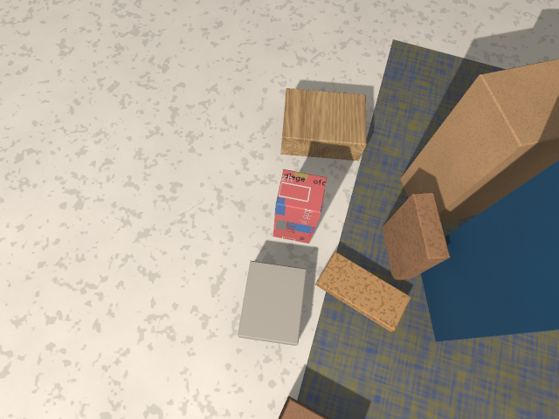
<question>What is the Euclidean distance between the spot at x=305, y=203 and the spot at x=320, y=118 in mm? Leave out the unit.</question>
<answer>111</answer>
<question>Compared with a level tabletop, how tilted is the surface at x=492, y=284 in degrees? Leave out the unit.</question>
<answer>90</answer>
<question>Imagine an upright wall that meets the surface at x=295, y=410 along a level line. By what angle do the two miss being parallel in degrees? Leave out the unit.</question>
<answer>90</answer>
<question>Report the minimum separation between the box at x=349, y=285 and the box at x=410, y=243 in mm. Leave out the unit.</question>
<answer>7</answer>
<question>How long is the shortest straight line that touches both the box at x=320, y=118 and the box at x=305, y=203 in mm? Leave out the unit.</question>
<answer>53</answer>
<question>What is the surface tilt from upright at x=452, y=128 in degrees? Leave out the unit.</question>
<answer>0</answer>
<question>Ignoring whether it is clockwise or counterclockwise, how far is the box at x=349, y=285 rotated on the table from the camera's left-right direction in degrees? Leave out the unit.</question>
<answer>32</answer>
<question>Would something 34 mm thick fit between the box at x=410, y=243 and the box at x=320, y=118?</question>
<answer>Yes.</answer>
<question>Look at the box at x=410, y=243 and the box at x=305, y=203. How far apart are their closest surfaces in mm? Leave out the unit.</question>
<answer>60</answer>
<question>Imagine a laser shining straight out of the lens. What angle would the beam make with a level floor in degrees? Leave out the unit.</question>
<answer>68</answer>
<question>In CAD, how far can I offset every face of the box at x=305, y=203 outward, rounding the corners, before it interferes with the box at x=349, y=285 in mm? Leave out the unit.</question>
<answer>22</answer>
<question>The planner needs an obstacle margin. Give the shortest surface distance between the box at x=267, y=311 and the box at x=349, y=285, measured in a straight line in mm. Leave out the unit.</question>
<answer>10</answer>
